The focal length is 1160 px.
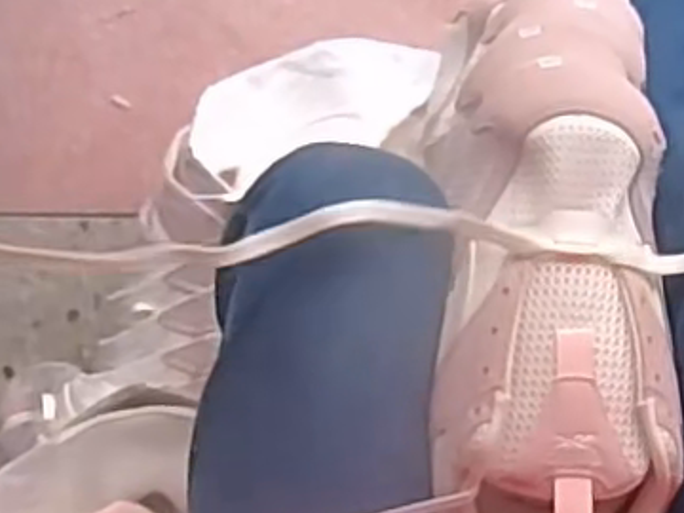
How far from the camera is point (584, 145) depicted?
47.9 cm

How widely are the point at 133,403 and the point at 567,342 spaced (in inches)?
13.39

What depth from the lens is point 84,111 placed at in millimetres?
1012

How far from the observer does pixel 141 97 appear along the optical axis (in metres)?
1.003

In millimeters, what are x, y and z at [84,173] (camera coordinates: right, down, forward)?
(-206, -67, 1011)

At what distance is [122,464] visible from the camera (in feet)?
2.383

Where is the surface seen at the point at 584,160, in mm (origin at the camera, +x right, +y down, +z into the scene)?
(103, -41, 479)

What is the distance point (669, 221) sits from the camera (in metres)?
0.510

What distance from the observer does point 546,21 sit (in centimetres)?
53.1

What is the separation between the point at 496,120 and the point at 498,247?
5.7 cm

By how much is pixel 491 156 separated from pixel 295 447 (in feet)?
0.496

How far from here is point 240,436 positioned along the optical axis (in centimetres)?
50.6

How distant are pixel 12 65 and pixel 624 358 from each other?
705 mm

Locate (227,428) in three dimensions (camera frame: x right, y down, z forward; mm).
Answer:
(-47, 74, 513)

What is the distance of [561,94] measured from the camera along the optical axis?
1.605ft

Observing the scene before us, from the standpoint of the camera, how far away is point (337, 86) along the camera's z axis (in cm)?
88.9
